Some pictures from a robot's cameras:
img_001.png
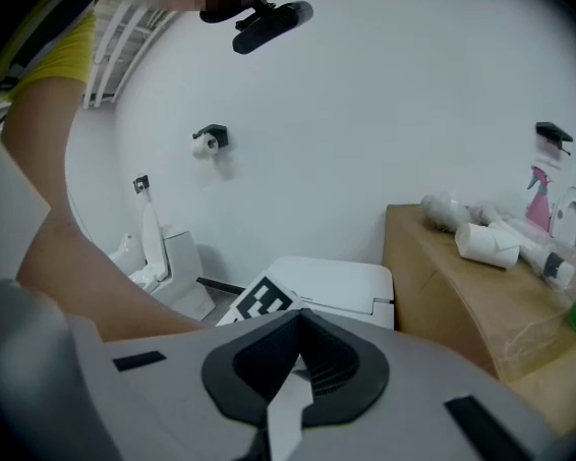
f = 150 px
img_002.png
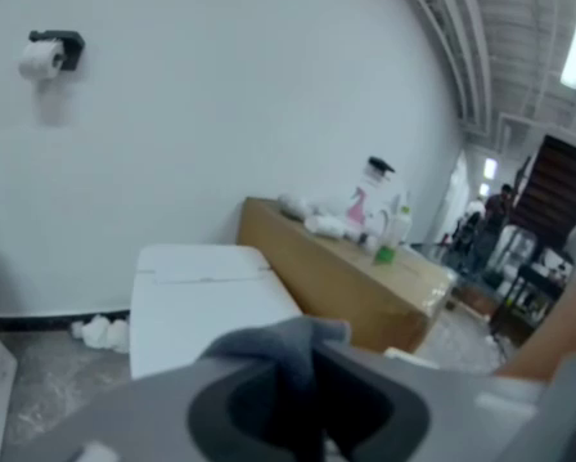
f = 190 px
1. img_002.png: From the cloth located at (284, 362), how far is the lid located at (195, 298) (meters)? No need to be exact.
0.41
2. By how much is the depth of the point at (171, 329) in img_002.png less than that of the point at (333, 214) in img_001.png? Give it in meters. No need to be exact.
0.31
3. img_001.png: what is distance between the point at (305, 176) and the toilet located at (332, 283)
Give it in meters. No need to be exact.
0.43
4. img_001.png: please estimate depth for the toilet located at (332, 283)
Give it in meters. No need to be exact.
0.40
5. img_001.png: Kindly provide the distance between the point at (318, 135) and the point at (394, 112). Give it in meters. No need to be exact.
0.30
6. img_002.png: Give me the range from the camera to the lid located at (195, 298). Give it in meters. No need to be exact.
0.41
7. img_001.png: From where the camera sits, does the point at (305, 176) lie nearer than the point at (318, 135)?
no
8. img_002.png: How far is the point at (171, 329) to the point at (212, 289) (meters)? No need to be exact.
0.15
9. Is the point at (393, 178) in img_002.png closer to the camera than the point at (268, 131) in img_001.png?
no
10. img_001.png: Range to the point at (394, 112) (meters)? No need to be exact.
0.40
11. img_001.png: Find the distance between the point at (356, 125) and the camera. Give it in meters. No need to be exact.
0.47
